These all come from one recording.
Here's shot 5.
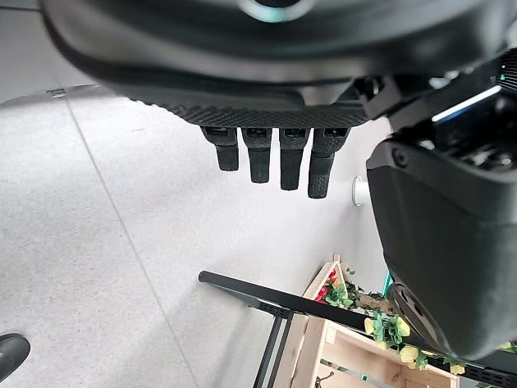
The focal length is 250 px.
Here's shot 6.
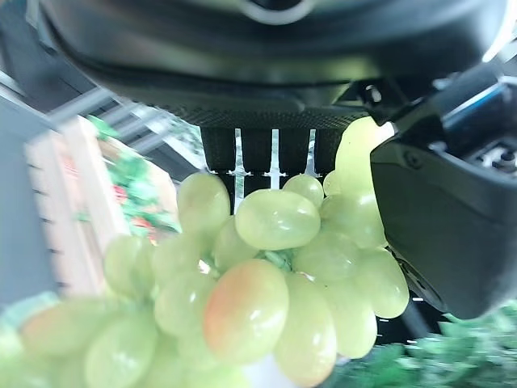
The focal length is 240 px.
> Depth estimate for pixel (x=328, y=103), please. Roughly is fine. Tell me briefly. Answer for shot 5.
The range from the camera to pixel (x=328, y=103) is 6 cm.
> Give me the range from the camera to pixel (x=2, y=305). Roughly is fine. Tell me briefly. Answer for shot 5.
The distance from the camera to pixel (x=2, y=305) is 41 cm.
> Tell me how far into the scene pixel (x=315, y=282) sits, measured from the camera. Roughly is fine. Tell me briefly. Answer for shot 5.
The z-distance from the camera to pixel (x=315, y=282) is 131 cm.
